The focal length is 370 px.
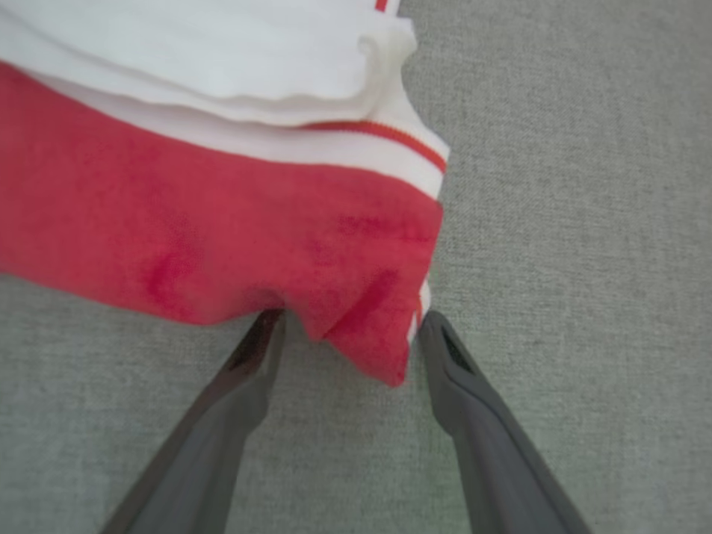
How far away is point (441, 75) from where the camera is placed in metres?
0.121

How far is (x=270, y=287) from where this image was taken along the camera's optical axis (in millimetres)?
75

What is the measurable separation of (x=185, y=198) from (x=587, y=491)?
134 millimetres

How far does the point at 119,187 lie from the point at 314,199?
0.151ft

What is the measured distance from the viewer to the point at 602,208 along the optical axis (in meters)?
0.121

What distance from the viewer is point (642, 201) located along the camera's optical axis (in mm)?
126

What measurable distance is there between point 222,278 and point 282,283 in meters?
0.014

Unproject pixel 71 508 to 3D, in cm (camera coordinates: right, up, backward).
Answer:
(-6.4, -5.4, -7.9)

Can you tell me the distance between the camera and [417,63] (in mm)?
121

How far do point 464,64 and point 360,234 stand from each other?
0.281ft

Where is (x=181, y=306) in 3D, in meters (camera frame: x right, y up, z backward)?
(-0.040, -0.009, -0.084)

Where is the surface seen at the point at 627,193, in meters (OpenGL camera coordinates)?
(0.094, 0.026, -0.125)

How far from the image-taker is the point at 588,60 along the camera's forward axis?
138 mm

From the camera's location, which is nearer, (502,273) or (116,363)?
(116,363)

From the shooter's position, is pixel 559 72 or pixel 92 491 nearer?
pixel 92 491

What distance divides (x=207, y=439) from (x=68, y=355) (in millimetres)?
49

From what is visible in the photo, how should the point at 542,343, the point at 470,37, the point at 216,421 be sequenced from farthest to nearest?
1. the point at 470,37
2. the point at 542,343
3. the point at 216,421

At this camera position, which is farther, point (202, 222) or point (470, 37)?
point (470, 37)

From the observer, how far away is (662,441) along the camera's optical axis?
0.110m

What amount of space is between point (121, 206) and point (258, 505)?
7.7cm

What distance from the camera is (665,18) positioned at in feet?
0.524

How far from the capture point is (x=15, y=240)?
0.079 m

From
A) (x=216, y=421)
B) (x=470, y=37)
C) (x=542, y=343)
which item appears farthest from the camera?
(x=470, y=37)
